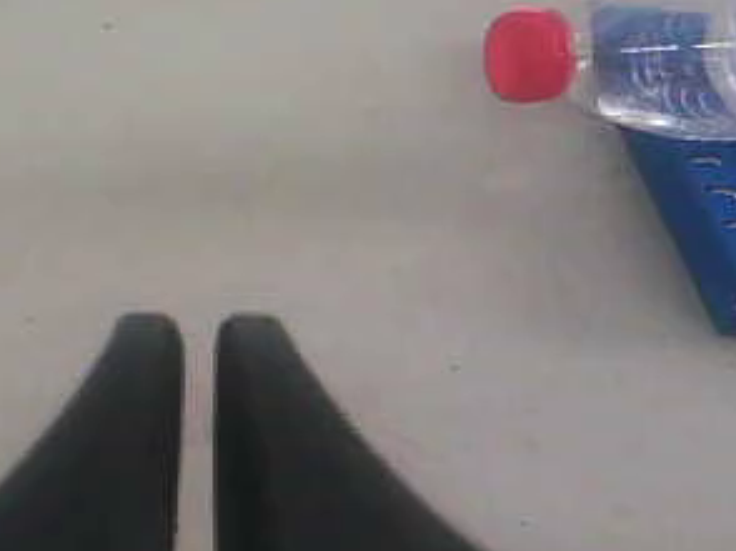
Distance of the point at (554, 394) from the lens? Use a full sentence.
Seen from the camera, the point at (554, 394) lies at a depth of 15.4 inches.
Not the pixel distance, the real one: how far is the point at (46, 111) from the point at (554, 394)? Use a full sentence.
The real-world distance between the point at (46, 111) and the point at (554, 394) is approximately 9.2 inches.
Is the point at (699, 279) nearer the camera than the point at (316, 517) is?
no
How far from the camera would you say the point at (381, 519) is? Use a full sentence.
The camera is separated from the point at (381, 519) by 3.1 inches.
